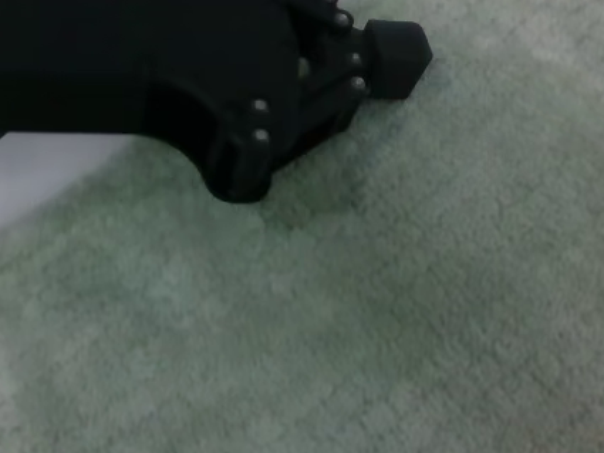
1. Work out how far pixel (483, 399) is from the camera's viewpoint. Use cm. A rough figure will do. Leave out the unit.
22
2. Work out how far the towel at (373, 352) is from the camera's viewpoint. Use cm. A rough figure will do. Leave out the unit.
23
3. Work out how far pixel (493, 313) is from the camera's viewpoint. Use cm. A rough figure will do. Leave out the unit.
23
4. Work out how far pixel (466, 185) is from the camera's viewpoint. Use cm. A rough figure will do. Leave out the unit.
25
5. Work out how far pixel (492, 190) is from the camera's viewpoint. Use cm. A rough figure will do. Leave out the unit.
25
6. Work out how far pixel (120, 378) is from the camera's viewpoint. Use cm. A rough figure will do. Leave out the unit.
23
